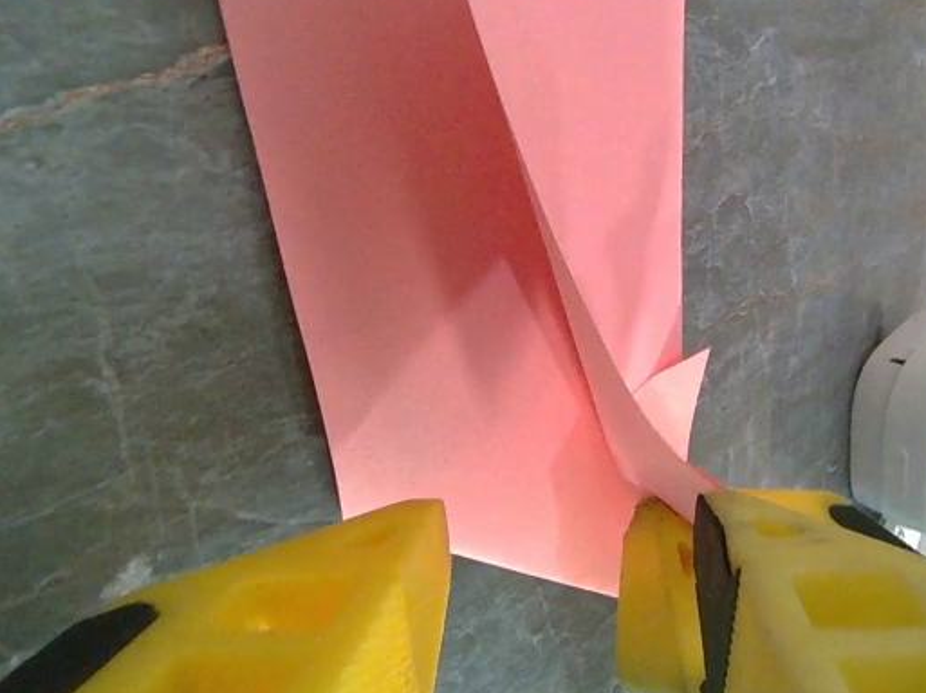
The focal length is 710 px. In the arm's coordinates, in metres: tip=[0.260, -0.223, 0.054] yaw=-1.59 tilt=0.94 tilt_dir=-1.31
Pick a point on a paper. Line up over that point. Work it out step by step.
Paper: at (459, 44)
Where the gripper would land: (379, 443)
Gap right in the image ≈ 0.022 m
Gap up in the image ≈ 0.065 m
Image right, in the arm's axes = (cos(yaw), sin(yaw)) = (cos(-1.59), sin(-1.59)) = (-0.019, -1.000)
Image up, in the arm's axes = (-sin(yaw), cos(yaw)) = (1.000, -0.019)
Move = gap right * image right + gap up * image up = 0.022 * (-0.019, -1.000) + 0.065 * (1.000, -0.019) = (0.065, -0.023) m
New position = tip + move = (0.260, -0.223) + (0.065, -0.023) = (0.325, -0.246) m
Length of the move = sqrt(0.065^2 + (-0.023)^2) = 0.069 m
Lined up already (within 0.02 m)? 0.069 >= 0.02, so no
